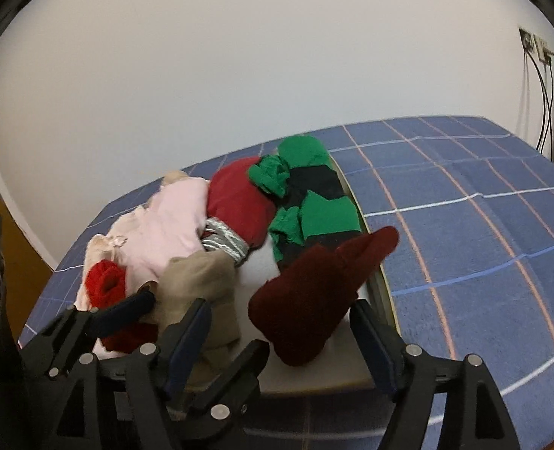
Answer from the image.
Prompt: Could you check which is nearer to the camera, the spot at pixel (287, 289) or the spot at pixel (415, 116)?
Response: the spot at pixel (287, 289)

Prompt: Tell me the distance between the camera and the spot at pixel (436, 263).
Response: around 14.8 cm

Prompt: the spot at pixel (383, 345) further than 5 cm from cam
Response: yes

Prompt: Depth of the spot at pixel (297, 124) from the viewer?
Response: around 48.2 cm

Prompt: Does the spot at pixel (248, 152) fall at a range of less than 100 cm from the camera?
Response: yes

